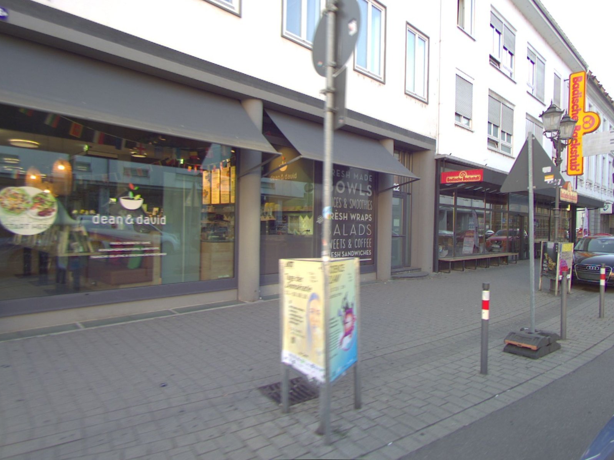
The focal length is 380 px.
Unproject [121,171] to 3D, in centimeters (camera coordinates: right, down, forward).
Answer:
(-1091, -332, 2284)

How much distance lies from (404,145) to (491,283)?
460cm

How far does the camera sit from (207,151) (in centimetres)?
816

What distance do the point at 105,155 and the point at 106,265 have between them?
7197 mm

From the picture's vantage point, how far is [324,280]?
9.30 m

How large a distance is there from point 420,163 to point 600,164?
25.2 m

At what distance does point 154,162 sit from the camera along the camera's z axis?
7867 mm

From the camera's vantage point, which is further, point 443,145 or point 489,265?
point 489,265

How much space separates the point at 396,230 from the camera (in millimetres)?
11693

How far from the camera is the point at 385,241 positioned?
10.5 meters

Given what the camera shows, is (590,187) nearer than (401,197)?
No

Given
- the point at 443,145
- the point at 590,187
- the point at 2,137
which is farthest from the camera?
the point at 590,187

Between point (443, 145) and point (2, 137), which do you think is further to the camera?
point (443, 145)

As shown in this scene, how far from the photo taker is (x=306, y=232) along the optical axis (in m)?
8.95

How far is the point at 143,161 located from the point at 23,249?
5.61 metres

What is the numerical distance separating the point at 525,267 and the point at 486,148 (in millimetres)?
4600

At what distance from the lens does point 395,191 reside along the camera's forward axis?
1159 centimetres

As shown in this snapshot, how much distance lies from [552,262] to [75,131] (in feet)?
34.8

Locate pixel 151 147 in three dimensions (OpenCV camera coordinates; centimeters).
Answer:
(-301, -156, 750)

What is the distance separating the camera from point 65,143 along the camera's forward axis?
6.79m

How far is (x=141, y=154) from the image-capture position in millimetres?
7603

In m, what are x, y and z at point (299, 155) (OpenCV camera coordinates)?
(-0.14, -1.29, 6.86)

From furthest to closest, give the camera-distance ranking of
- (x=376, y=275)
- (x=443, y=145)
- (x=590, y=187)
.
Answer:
(x=590, y=187) → (x=443, y=145) → (x=376, y=275)
